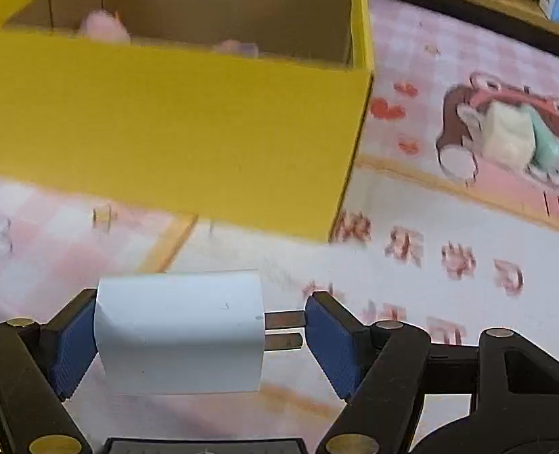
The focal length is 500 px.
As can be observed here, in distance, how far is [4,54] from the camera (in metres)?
0.235

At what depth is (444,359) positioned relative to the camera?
0.090 metres

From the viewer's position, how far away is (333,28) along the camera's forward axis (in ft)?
1.358

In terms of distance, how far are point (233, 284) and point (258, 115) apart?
132 millimetres

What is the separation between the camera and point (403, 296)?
0.289m

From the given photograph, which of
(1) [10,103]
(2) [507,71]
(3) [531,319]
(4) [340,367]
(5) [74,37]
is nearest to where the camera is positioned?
(4) [340,367]

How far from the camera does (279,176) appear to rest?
0.275m

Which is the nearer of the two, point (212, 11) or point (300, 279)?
point (300, 279)

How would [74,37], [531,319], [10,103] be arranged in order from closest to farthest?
[74,37] < [10,103] < [531,319]

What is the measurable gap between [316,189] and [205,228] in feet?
0.242

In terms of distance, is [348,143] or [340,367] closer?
[340,367]

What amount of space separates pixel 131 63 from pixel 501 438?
0.228 metres

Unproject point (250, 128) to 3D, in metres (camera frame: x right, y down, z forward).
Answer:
(-0.014, -0.050, 0.253)

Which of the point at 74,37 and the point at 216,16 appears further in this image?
the point at 216,16

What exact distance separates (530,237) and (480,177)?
0.065m

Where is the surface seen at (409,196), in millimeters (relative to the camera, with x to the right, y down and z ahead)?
(92, -20, 349)

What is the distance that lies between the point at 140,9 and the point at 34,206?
0.228 metres

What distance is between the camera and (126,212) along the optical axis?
306mm

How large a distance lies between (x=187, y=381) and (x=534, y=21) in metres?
0.662

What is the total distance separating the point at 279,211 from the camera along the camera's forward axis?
294 mm

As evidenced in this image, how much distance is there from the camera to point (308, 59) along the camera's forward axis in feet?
1.444

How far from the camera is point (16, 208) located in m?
0.294

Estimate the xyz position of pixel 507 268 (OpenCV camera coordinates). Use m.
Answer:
(0.154, 0.030, 0.314)
